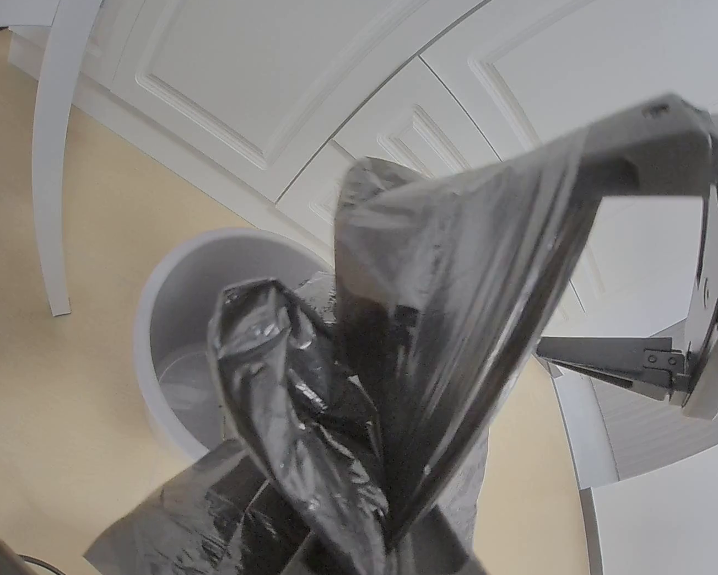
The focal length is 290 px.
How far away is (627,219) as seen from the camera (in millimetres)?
466

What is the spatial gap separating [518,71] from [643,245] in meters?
0.526

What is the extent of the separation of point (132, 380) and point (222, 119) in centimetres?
43.7

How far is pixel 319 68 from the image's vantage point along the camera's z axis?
1.246 ft

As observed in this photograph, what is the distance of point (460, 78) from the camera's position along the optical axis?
0.360 m

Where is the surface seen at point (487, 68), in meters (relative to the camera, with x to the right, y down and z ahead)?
(0.181, -0.331, 0.344)

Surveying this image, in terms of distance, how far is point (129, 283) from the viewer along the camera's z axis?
0.356 metres

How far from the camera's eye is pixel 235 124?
1.493 feet

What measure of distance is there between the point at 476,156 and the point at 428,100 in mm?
124

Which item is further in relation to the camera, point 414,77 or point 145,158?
point 145,158

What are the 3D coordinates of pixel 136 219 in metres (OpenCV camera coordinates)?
(-0.366, -0.119, 0.404)

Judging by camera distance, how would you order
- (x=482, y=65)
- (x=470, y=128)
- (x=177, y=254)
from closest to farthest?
(x=177, y=254) → (x=482, y=65) → (x=470, y=128)

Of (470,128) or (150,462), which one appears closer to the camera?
(150,462)

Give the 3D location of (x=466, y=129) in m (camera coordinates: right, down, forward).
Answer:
(0.167, -0.259, 0.414)

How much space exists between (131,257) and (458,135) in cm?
54.2

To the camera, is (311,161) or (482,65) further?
(311,161)

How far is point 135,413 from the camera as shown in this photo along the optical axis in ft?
0.938

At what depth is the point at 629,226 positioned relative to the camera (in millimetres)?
477

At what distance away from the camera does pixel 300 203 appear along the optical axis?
57.3cm

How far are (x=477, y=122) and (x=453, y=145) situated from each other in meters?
0.055

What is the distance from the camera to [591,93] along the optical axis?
324 millimetres

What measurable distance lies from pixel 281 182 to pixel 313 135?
117 mm

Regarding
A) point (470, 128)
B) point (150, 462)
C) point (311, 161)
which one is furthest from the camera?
point (311, 161)
